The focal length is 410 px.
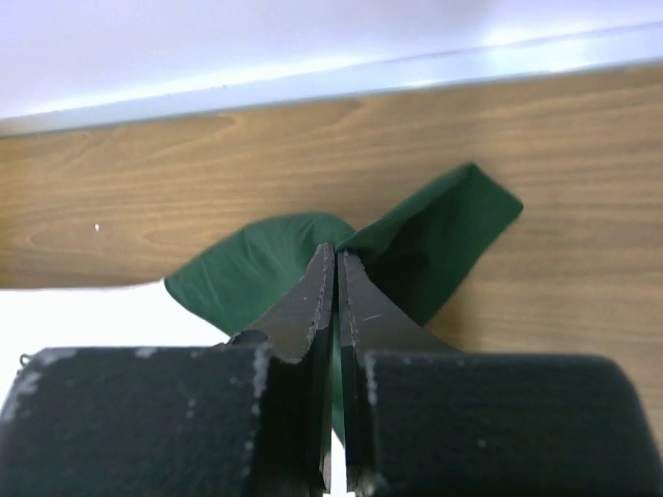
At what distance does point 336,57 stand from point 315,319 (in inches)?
10.51

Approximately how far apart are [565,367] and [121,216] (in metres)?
0.389

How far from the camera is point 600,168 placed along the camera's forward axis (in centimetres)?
23.0

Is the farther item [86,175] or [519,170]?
[86,175]

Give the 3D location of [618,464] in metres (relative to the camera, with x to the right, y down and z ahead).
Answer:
(0.025, 0.018, 0.035)

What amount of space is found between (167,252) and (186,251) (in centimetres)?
2.1

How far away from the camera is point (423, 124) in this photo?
0.890 feet

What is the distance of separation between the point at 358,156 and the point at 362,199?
31mm

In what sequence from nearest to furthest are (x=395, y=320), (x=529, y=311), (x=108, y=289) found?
(x=395, y=320) < (x=529, y=311) < (x=108, y=289)

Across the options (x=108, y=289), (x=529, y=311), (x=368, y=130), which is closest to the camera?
(x=529, y=311)

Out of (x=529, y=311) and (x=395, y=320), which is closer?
(x=395, y=320)

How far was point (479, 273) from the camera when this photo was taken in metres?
0.246

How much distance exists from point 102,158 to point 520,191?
36.3cm

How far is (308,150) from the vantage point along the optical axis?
0.987 feet

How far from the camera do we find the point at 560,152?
23.9 cm

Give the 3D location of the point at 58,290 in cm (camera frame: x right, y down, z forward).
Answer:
(-26.1, 3.6, 37.6)

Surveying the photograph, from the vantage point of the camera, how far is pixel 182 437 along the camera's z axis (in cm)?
3.7

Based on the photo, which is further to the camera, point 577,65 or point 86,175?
point 86,175

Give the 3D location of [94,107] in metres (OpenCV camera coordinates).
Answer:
(-0.246, -0.148, 0.408)

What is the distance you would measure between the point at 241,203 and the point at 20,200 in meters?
0.274

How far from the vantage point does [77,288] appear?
0.368 m

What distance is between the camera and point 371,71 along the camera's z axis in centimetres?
30.0

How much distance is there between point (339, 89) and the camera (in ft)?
1.001
